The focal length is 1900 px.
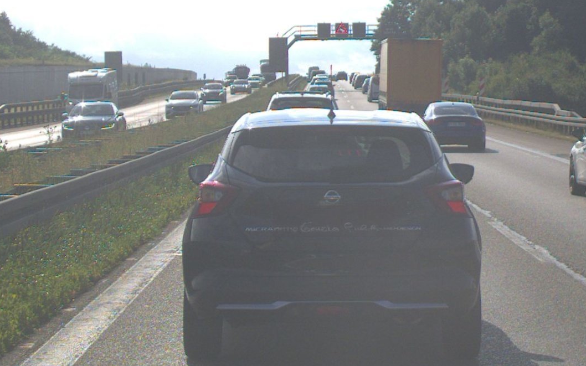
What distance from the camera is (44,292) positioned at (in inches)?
524

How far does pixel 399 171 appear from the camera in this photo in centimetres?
1058

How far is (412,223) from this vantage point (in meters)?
10.5

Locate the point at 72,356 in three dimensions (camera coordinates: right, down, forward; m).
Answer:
(-1.30, 1.02, 11.32)

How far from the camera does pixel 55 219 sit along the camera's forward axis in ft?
54.7

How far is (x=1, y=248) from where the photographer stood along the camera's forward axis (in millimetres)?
14344

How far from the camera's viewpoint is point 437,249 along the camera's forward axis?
34.7ft

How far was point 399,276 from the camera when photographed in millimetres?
10467

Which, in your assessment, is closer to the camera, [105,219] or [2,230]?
[2,230]

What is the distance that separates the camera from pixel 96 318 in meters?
13.3

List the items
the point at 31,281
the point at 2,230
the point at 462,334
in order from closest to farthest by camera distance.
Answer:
the point at 462,334
the point at 31,281
the point at 2,230

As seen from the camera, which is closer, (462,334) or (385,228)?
(385,228)

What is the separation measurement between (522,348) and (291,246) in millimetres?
2168

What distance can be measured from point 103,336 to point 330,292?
242cm

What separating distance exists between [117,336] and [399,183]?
277 cm

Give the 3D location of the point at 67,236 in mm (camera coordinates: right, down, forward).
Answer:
(-1967, 464, 16637)

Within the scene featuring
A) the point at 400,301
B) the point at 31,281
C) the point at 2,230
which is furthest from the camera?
the point at 2,230

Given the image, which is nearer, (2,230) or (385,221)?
(385,221)

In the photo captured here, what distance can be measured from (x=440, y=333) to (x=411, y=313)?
1.80 ft

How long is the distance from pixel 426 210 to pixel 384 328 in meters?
0.90

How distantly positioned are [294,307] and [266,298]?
16cm

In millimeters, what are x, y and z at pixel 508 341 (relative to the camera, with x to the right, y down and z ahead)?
(1371, 1002, 12082)

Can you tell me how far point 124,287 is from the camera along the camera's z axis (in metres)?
15.5
